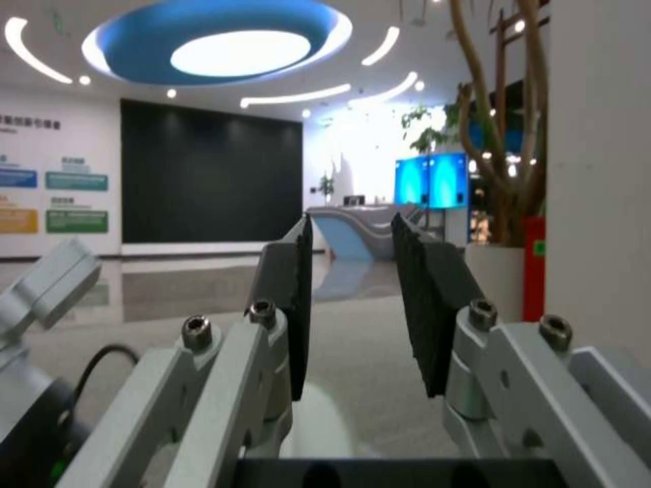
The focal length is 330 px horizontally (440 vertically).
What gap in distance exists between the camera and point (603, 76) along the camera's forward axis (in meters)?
0.893

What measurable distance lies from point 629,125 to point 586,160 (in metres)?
0.110

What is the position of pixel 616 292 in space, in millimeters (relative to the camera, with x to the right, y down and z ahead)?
(781, 98, 882)

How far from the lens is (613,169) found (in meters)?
0.879

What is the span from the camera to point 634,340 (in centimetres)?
84.6

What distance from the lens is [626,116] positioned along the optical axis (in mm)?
850

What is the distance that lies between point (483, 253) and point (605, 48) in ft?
2.486

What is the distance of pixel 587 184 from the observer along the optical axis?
937 mm

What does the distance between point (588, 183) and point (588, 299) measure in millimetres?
251

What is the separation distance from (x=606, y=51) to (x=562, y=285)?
502mm

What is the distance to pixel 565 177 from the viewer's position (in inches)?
39.06

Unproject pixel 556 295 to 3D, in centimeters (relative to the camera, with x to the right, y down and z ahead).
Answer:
(72.1, 12.0, 102.6)

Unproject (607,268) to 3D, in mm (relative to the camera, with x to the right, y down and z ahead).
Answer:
(771, 50, 895)

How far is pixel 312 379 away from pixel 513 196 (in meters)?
1.165

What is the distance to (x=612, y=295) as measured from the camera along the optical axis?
88.7 cm

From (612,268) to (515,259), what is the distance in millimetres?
535

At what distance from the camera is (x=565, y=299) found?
39.42 inches

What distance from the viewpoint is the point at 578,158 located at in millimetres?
955
